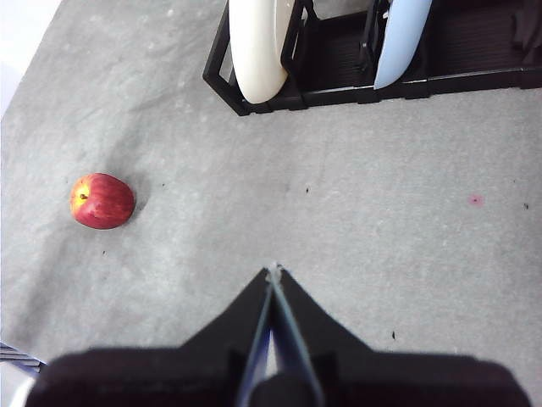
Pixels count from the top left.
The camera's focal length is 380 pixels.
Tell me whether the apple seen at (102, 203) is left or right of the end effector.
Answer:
Compared with the jaws, the apple seen at (102, 203) is off to the left.
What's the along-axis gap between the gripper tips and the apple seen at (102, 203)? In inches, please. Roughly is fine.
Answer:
The forward offset of the apple seen at (102, 203) from the gripper's fingertips along the tool axis is 13 inches.
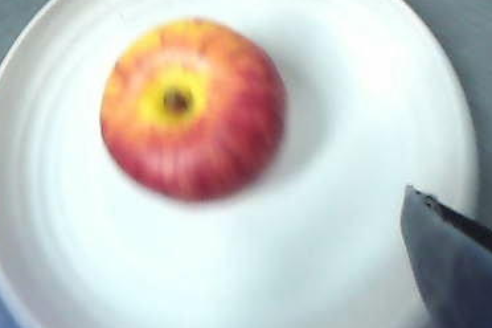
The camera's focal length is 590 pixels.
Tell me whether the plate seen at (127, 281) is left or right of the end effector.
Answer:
Compared with the jaws, the plate seen at (127, 281) is off to the left.
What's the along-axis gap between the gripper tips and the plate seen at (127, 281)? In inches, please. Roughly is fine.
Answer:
The forward offset of the plate seen at (127, 281) from the gripper's fingertips along the tool axis is 3 inches.
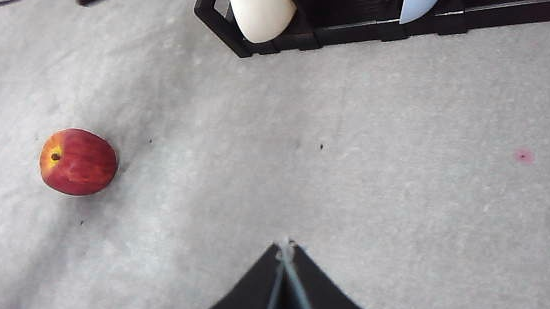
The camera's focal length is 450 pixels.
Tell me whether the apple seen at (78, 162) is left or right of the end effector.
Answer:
Compared with the jaws, the apple seen at (78, 162) is off to the left.
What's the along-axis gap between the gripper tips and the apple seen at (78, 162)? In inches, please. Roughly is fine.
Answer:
The forward offset of the apple seen at (78, 162) from the gripper's fingertips along the tool axis is 13 inches.
